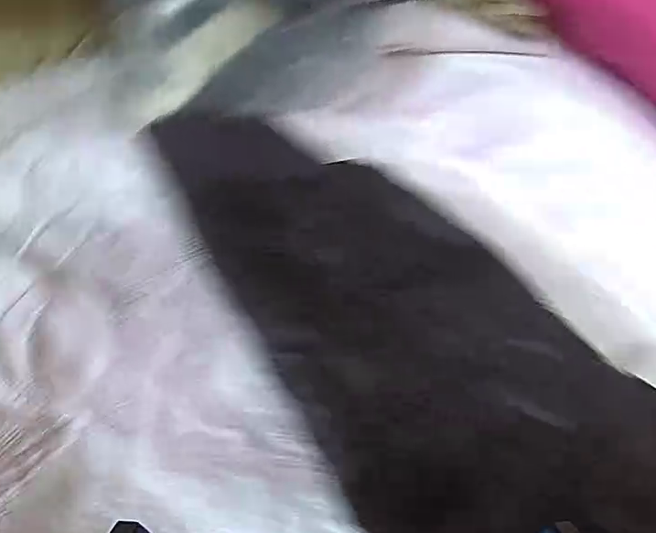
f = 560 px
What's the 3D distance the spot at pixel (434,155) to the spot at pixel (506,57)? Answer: 92 millimetres
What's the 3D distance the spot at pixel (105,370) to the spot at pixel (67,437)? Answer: 30 millimetres
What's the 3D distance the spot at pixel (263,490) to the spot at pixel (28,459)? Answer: 79 millimetres
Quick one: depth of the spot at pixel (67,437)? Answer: 164 millimetres
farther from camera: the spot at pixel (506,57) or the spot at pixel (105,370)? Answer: the spot at pixel (506,57)
